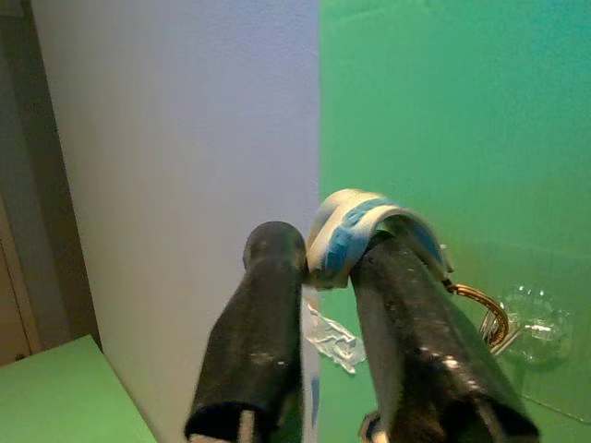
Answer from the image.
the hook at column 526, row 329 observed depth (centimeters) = 13
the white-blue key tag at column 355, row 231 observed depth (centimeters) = 9
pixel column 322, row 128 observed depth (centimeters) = 20
